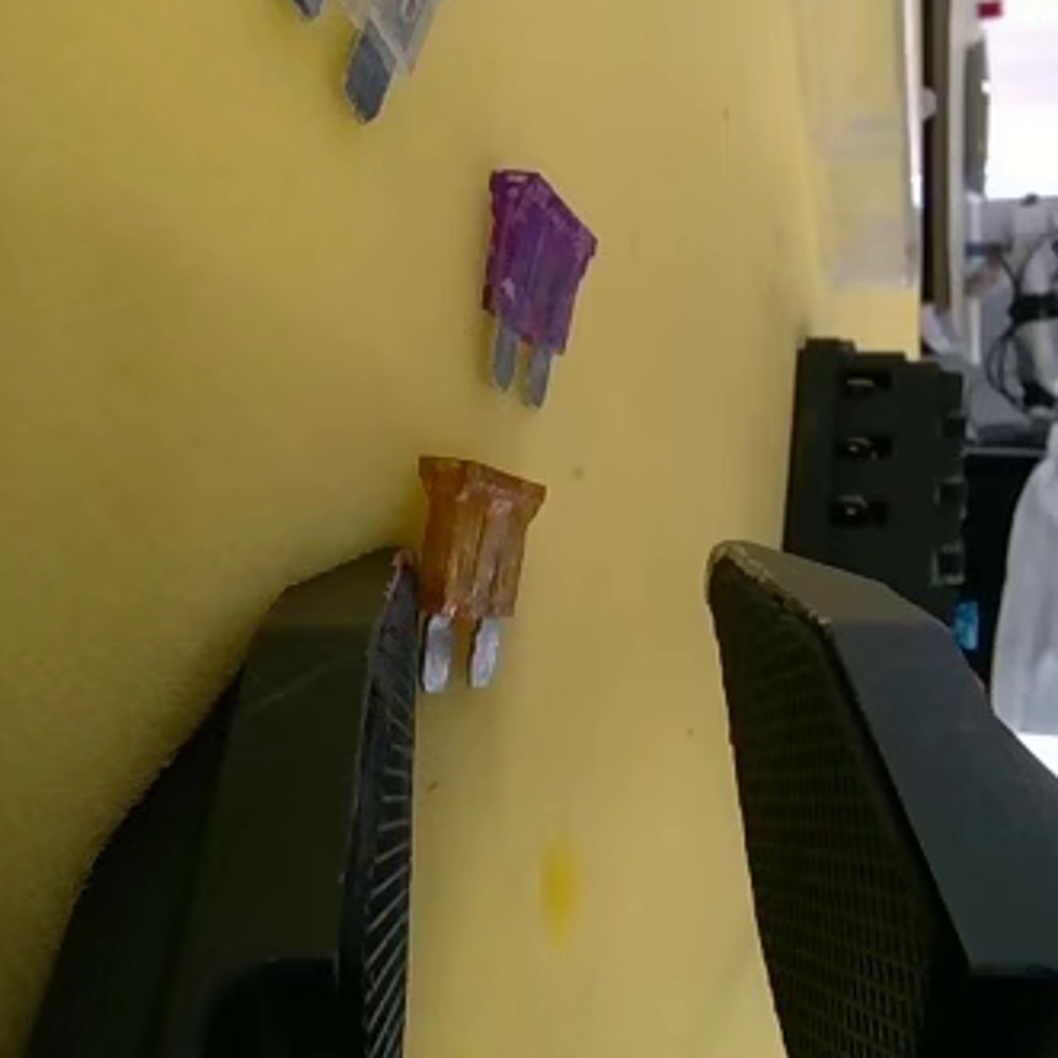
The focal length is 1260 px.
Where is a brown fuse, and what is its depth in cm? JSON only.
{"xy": [471, 560], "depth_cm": 10.6}
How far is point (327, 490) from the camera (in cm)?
9.4
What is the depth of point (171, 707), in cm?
7.6
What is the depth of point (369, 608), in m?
0.084
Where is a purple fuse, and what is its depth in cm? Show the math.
Location: (535, 273)
Opposite edges: (531, 404), (545, 177)
Size in the image = √((545 - 531)² + (404 - 177)²) = 227 px
Physical size ≈ 2.3 cm
Depth = focal length · physical size / size in the image = 1260 · 2.3 / 227 = 12.8 cm
